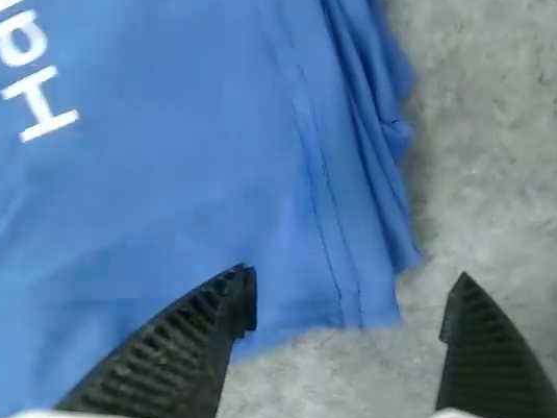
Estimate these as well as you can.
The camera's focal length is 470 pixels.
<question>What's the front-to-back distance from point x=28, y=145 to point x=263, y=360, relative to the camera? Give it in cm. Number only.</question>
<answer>3</answer>
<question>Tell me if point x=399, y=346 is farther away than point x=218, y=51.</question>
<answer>yep</answer>
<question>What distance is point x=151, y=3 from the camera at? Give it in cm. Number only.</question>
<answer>15</answer>
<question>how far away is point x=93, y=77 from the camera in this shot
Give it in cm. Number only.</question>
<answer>16</answer>
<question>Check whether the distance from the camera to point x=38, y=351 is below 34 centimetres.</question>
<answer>yep</answer>
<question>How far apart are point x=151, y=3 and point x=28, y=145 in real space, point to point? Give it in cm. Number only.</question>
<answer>6</answer>
